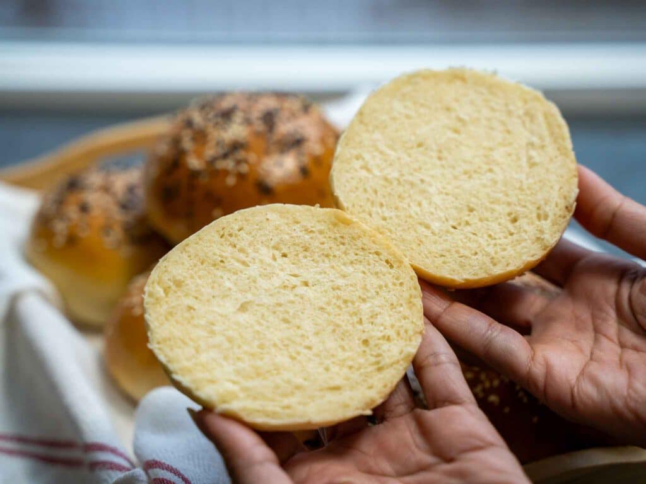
* **the spot at (2, 368) compared to the bread roll @ (286, 317), nearer:** The bread roll @ (286, 317).
* **depth reading for the spot at (252, 388):** 317 mm.
* **the spot at (523, 207) to the bread roll @ (286, 317) straight line:** 105 mm.
* **the spot at (523, 207)/the spot at (17, 308) farther from lens:** The spot at (17, 308).
* **distance between the spot at (2, 368) and the spot at (17, 308):** 31 mm.
